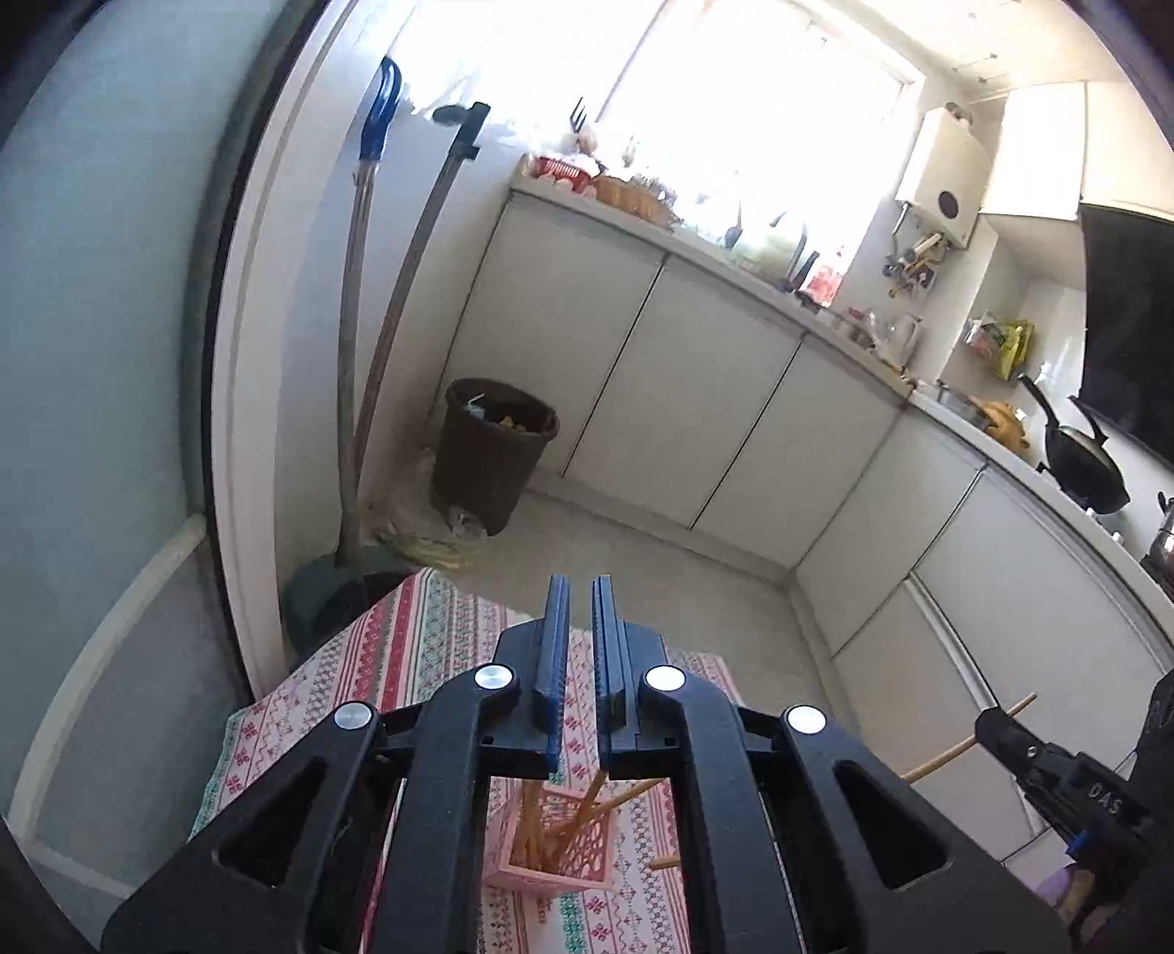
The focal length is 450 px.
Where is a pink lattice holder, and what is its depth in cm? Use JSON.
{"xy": [588, 859], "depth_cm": 23.5}
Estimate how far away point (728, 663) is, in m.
0.993
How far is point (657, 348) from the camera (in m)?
1.051
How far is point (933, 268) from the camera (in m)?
1.270
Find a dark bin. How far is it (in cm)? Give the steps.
Pixel: (486, 461)
Edge pixels: (442, 432), (531, 474)
Span in pixels = sqrt((531 - 442)^2 + (474 - 432)^2) = 98 px
True span ≈ 21.0 cm
Distance = focal length * true span / span in pixels = 450 * 21.0 / 98 = 96.4 cm
